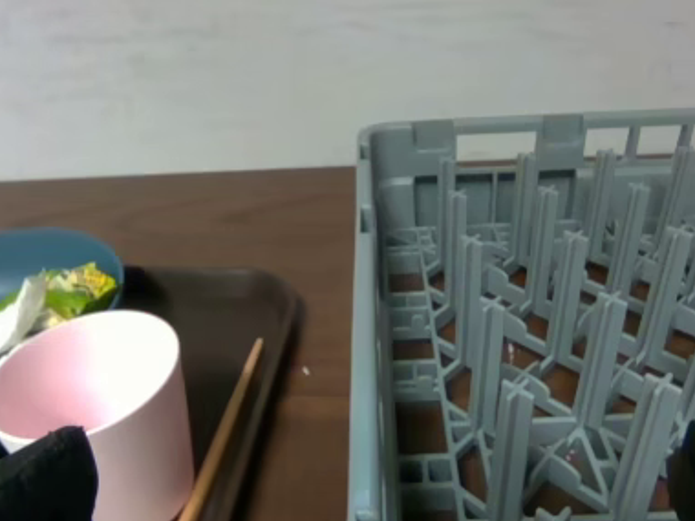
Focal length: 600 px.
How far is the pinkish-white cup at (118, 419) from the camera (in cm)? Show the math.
True size: about 9.8 cm
Endpoints: (37, 335), (189, 493)
Size in pixels = sqrt((189 - 37)^2 + (493 - 335)^2) = 219 px
Distance from the camera = focal length * true size / size in pixels = 600 * 9.8 / 219 = 26.8 cm
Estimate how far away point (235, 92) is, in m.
0.579
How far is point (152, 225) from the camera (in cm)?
52.8
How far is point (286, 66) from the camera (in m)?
0.567
